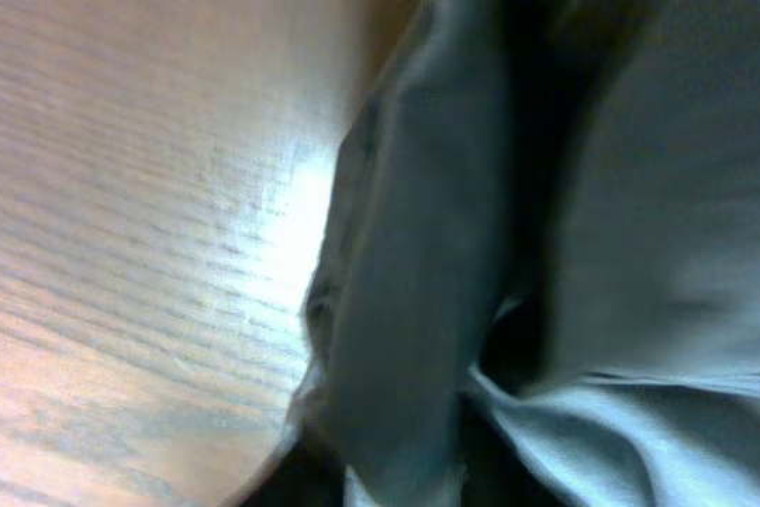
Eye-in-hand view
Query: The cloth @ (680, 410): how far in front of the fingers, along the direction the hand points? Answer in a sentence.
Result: The approach depth from the fingertips to the cloth @ (680, 410) is about 3 centimeters.
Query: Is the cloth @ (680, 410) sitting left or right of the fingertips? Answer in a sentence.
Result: Horizontally, the cloth @ (680, 410) is offset from the gripper to the right.
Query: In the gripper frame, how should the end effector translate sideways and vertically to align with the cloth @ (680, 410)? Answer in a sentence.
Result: It's 9 centimeters to the right and 3 centimeters down in the gripper's frame.
